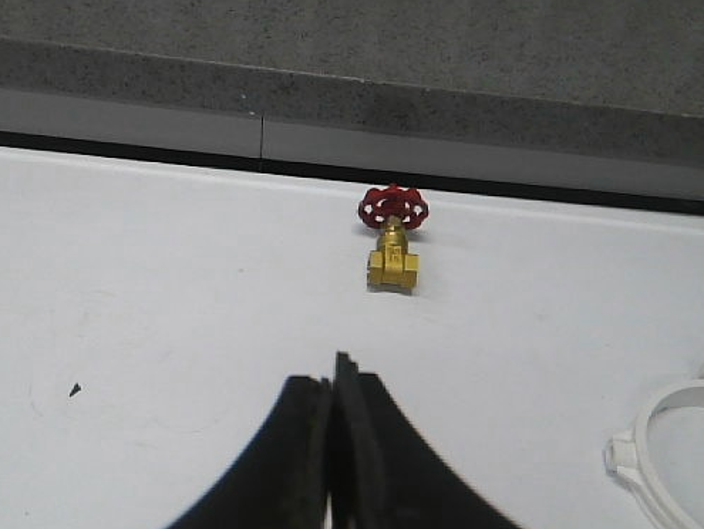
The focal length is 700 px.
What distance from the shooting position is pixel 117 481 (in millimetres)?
366

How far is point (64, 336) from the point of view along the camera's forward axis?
1.410 ft

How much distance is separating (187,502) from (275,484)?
0.305m

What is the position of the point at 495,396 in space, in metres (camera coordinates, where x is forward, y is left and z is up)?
(0.434, -0.088, -0.081)

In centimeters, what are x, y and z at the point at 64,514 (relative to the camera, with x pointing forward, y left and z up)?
(35.0, 14.5, -12.6)

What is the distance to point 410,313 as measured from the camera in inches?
18.78

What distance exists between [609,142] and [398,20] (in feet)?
0.649

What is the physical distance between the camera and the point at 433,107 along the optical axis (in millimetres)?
522

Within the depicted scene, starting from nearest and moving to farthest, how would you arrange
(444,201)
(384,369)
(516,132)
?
(384,369), (516,132), (444,201)

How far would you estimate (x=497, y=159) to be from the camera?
56.5 cm

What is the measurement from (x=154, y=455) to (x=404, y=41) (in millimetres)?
366

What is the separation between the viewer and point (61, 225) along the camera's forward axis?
0.503 meters

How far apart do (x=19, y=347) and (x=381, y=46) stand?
13.48 inches

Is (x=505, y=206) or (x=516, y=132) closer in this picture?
(x=516, y=132)

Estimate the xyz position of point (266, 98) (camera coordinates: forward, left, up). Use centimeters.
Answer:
(52.4, 6.4, 12.5)

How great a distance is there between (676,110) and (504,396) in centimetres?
25.0

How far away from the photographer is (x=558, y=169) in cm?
56.8

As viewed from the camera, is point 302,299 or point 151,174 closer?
point 302,299

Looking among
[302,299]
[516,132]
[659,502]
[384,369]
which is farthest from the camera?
[516,132]

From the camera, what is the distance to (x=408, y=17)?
59.1 cm

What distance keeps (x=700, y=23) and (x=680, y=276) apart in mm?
254

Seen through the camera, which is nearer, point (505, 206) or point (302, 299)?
point (302, 299)

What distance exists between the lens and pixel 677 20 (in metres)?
0.634
